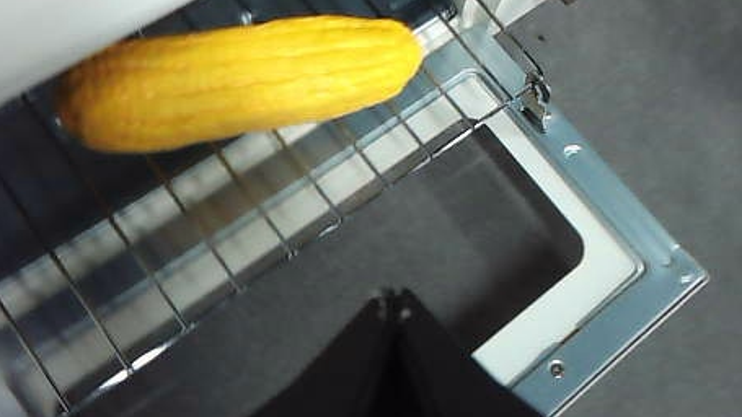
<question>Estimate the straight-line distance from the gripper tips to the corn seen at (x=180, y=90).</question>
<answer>That's about 0.163 m.</answer>
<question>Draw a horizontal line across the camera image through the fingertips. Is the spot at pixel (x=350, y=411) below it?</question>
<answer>Yes.</answer>
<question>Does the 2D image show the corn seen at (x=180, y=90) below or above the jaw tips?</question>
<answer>In the 2D image, the corn seen at (x=180, y=90) is above the jaw tips.</answer>
